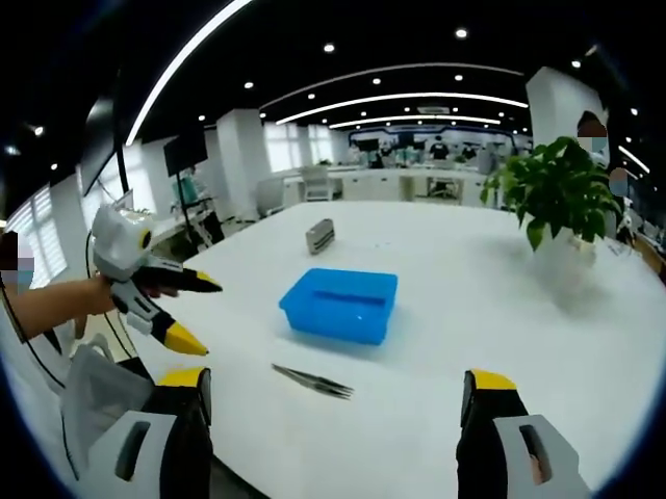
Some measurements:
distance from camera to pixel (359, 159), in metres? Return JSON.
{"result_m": 5.016}
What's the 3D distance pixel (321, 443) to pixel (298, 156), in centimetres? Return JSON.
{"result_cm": 611.7}
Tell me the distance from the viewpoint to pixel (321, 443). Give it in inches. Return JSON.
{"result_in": 7.1}
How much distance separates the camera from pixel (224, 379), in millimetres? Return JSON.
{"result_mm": 262}
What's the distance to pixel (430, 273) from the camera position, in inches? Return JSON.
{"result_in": 17.5}
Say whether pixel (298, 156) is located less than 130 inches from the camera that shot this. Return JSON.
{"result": false}
